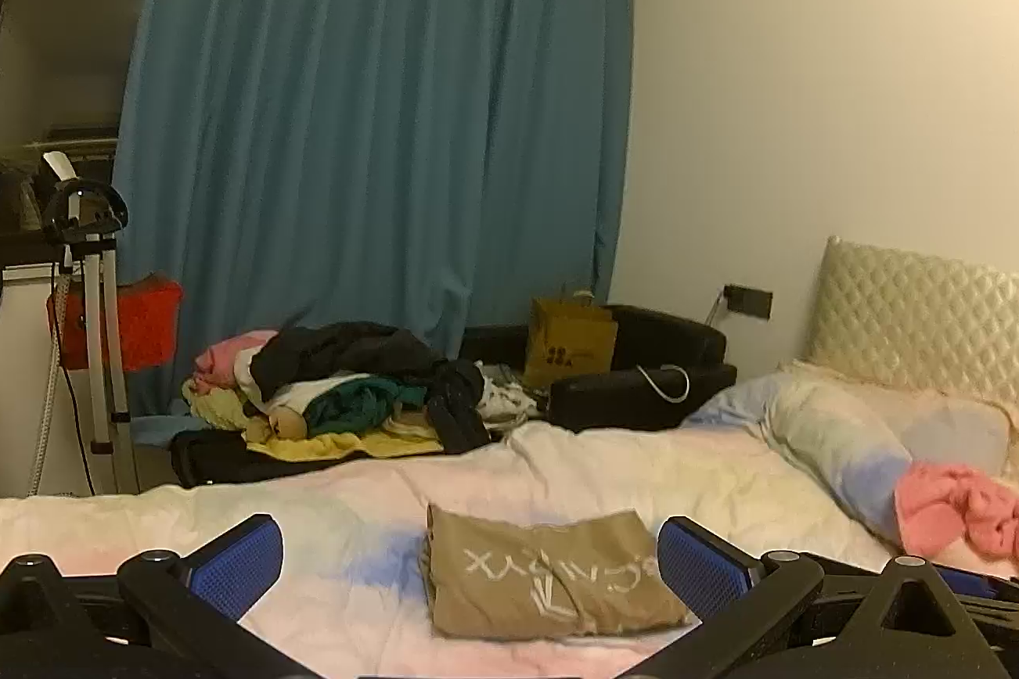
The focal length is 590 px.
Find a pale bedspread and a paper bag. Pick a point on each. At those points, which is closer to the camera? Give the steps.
Pale bedspread: pixel (342, 518), depth ≈ 76.4 cm
Paper bag: pixel (569, 337), depth ≈ 195.6 cm
Compare the depths: 76.4 < 195.6
Answer: pale bedspread
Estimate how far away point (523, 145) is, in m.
2.08
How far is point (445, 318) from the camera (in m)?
2.06
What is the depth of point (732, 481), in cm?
99.9
